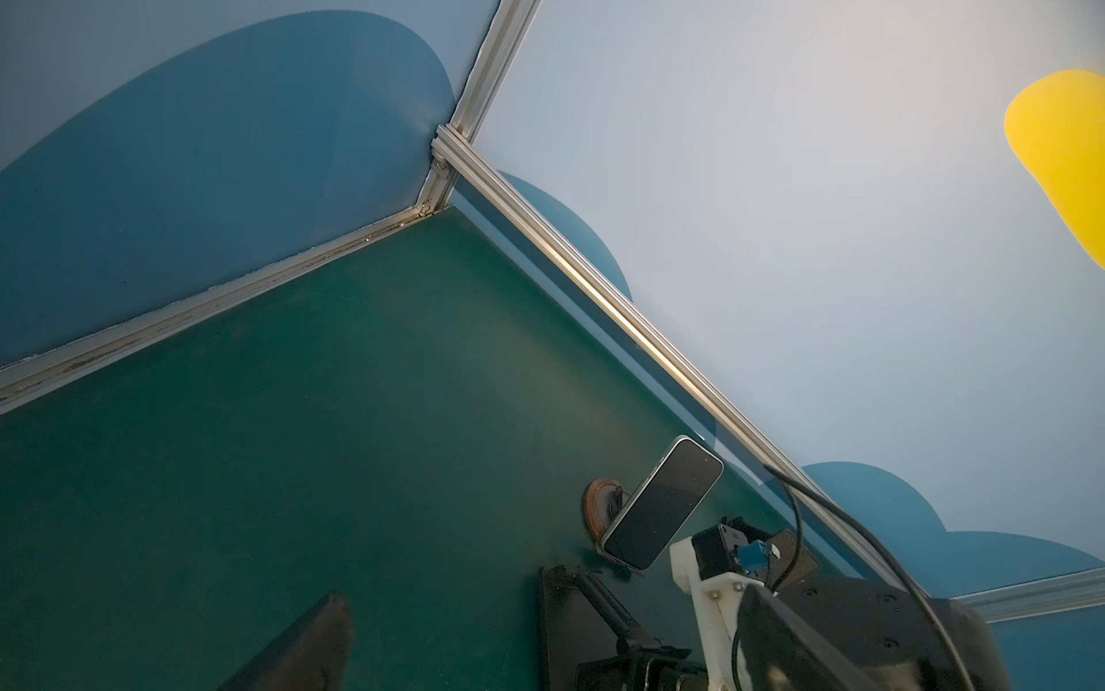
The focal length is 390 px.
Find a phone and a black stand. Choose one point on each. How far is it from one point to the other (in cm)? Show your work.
Phone: at (654, 514), depth ≈ 40.1 cm
Black stand: at (619, 663), depth ≈ 26.8 cm
Gap across the image ≈ 7.7 cm
Depth gap = 40.1 - 26.8 = 13.3 cm
Distance = √(gap across the image² + depth gap²) = √(7.7² + 13.3²) = 15.4 cm
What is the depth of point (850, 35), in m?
0.399
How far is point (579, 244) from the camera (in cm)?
59.6
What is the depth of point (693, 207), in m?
0.523
